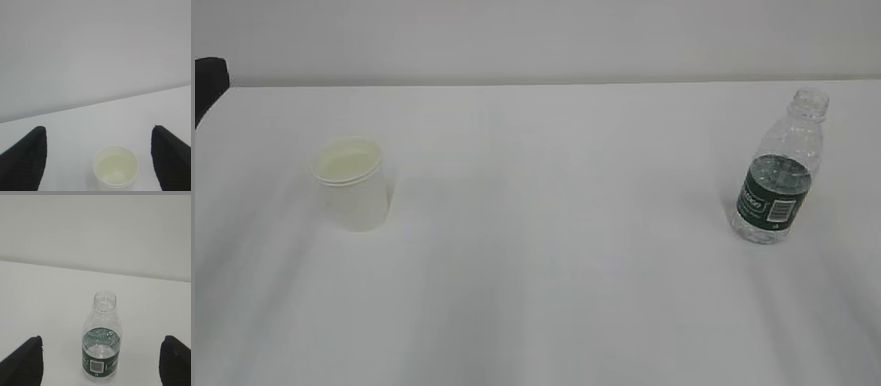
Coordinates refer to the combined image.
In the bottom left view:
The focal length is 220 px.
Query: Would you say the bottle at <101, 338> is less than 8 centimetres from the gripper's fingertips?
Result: no
